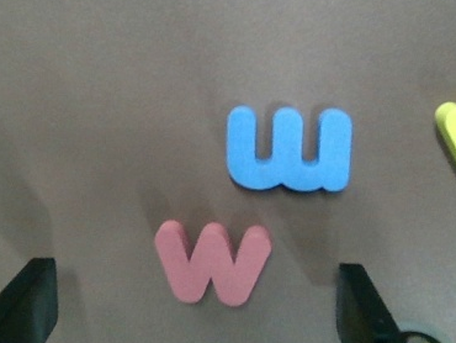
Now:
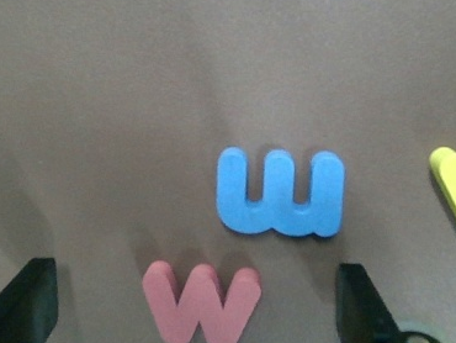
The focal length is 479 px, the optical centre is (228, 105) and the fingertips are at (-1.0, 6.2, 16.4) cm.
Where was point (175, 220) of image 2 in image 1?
[186, 179]
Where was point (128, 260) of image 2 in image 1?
[140, 219]
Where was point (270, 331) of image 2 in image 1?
[280, 287]
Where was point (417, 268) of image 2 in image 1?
[423, 222]
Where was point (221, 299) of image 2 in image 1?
[232, 256]
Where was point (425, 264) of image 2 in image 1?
[431, 219]
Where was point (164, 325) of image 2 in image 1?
[177, 282]
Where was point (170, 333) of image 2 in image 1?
[183, 290]
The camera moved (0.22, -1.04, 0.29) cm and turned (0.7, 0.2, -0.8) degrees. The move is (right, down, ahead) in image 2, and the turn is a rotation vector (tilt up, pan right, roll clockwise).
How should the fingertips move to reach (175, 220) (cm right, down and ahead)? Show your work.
Match in image 1: (186, 179)
Lens distortion: small
Without the rotation = (186, 179) rotated by (-0.7, -0.2, 0.8) degrees = (183, 184)
Disparity in y = 184 - 220 = -36 px
Pixels from centre = 184 - 105 = 79 px
Depth = (focal length * move down - pixels from centre * move ahead) / disparity = (479 * (-1.04) - 79 * 0.29) / (-36) = (-498.16 - 22.91) / (-36) = -521.07 / (-36) = 14.5 cm
Right of the camera = (x - centre x) * depth / focal length = (175 - 228) * 14.5 / 479 = -1.6 cm
Down from the camera = (y - centre y) * depth / focal length = (220 - 105) * 14.5 / 479 = 3.5 cm
Offset = (right, down, depth) - fingertips = (-1.6, 3.5, 14.5) - (-1.0, 6.2, 16.4) = (-0.6, -2.7, -1.9) cm
Between the fingers? no
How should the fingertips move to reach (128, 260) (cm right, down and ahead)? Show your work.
Match in image 1: (140, 219)
Lens distortion: small
Without the rotation = (140, 219) rotated by (-0.7, -0.2, 0.8) degrees = (136, 224)
Disparity in y = 224 - 260 = -36 px
Pixels from centre = 224 - 105 = 119 px
Depth = (focal length * move down - pixels from centre * move ahead) / disparity = (479 * (-1.04) - 119 * 0.29) / (-36) = (-498.16 - 34.51) / (-36) = -532.67 / (-36) = 14.8 cm
Right of the camera = (x - centre x) * depth / focal length = (128 - 228) * 14.8 / 479 = -3.1 cm
Down from the camera = (y - centre y) * depth / focal length = (260 - 105) * 14.8 / 479 = 4.8 cm
Offset = (right, down, depth) - fingertips = (-3.1, 4.8, 14.8) - (-1.0, 6.2, 16.4) = (-2.1, -1.4, -1.6) cm
Between the fingers? maybe
